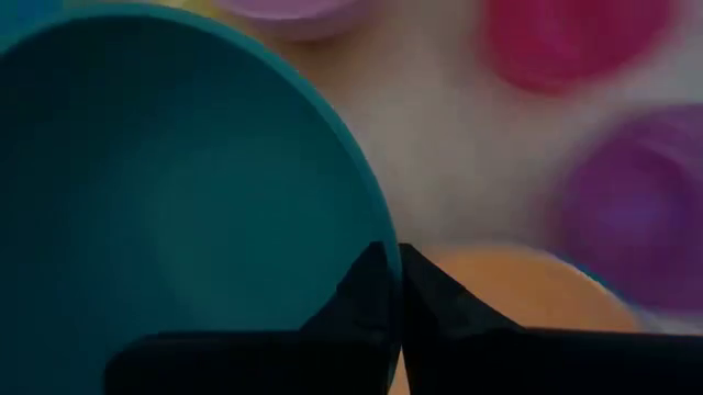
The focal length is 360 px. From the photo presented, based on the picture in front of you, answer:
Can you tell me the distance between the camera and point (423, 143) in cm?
26.7

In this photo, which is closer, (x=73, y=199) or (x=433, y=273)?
(x=433, y=273)

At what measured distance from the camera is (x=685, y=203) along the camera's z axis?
0.763 ft

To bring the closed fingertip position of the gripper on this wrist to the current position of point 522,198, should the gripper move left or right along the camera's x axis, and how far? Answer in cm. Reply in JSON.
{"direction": "right", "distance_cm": 11.0}

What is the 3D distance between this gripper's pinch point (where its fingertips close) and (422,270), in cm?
2.6

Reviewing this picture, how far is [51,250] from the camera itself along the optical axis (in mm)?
126

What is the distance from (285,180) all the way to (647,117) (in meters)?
0.260

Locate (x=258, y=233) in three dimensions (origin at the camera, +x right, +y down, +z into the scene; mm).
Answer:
(-33, 12, 127)

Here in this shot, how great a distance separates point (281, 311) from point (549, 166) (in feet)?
0.712

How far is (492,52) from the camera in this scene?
26.5 centimetres

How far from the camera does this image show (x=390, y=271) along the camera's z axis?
86 millimetres

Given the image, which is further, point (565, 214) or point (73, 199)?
point (565, 214)

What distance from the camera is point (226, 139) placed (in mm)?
117

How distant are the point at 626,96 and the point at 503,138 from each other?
90 millimetres

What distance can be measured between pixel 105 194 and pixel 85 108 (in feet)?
0.101

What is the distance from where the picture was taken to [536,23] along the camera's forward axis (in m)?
0.263

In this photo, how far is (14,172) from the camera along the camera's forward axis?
11.6 centimetres

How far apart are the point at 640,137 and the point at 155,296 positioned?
0.300 meters

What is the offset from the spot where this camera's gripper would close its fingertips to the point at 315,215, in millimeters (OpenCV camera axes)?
(-23, -13, 9)

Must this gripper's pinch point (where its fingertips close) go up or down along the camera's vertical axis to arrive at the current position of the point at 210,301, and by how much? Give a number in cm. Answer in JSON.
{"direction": "down", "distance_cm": 2.0}

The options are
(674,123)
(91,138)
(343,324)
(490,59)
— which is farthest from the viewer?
(490,59)

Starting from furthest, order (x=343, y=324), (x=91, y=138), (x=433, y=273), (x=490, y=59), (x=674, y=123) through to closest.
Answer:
1. (x=490, y=59)
2. (x=674, y=123)
3. (x=91, y=138)
4. (x=433, y=273)
5. (x=343, y=324)

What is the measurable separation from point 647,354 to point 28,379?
169 mm

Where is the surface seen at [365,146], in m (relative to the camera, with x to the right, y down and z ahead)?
(0.009, -0.040, 0.272)

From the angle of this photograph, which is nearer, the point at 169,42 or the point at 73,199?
the point at 169,42

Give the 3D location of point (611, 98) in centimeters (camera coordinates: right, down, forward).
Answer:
(18.4, -7.2, 25.2)

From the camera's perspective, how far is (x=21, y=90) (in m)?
0.105
